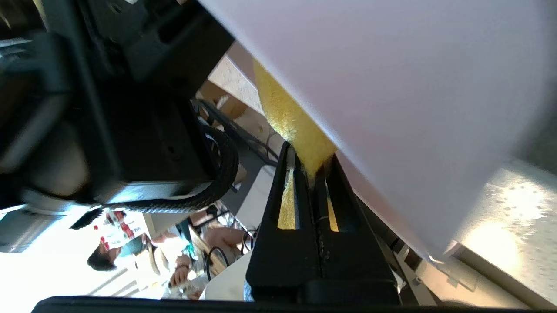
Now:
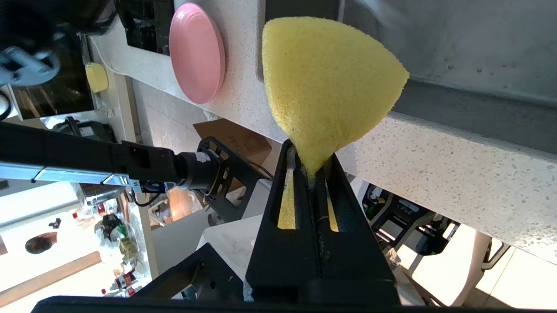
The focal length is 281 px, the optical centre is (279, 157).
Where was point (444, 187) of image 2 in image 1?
[536, 258]
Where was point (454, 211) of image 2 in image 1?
[540, 286]
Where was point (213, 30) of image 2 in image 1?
out of view
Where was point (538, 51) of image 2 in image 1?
out of view
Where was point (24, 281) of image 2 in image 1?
hidden
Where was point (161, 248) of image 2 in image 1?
hidden
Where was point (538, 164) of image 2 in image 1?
out of view
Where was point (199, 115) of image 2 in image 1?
hidden
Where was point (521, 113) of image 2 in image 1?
out of view
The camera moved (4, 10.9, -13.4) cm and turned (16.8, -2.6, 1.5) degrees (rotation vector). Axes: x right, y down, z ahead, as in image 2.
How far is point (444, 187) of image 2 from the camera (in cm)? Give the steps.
Match in image 1: (536, 258)
Lens distortion: small
Without the rotation = (536, 258) rotated by (-16.8, 2.6, -1.5) degrees = (613, 365)
Shift in y = 365 − 187 = 178 px
Pixels from centre = 365 − 157 = 208 px
Depth = (focal length × move down − pixels from centre × move ahead) ÷ shift = (281 × 10.9 − 208 × (-13.4)) ÷ 178 = (3062.9 − (-2787.2)) ÷ 178 = 5850.1 ÷ 178 = 32.9 cm
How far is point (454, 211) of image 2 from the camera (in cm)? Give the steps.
Match in image 1: (540, 286)
Lens distortion: small
Without the rotation = (540, 286) rotated by (-16.8, 2.6, -1.5) degrees = (631, 407)
Shift in y = 407 − 211 = 196 px
Pixels from centre = 407 − 157 = 250 px
Depth = (focal length × move down − pixels from centre × move ahead) ÷ shift = (281 × 10.9 − 250 × (-13.4)) ÷ 196 = (3062.9 − (-3350)) ÷ 196 = 6412.9 ÷ 196 = 32.7 cm
